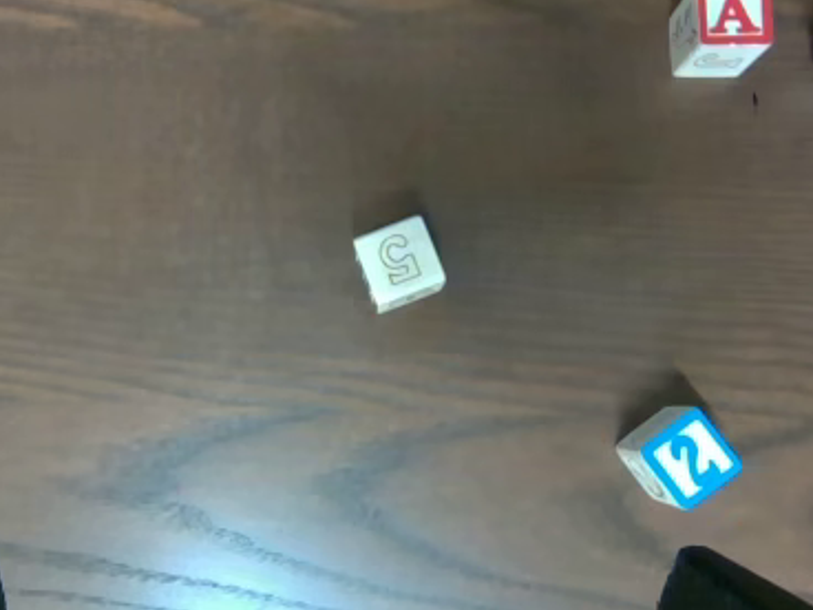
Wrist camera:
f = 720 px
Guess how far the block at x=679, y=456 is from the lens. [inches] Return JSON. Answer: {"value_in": 11}
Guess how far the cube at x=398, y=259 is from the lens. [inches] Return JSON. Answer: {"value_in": 12}
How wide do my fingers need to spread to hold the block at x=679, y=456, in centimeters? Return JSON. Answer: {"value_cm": 4}
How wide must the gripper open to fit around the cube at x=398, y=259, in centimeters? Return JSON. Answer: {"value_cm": 3}
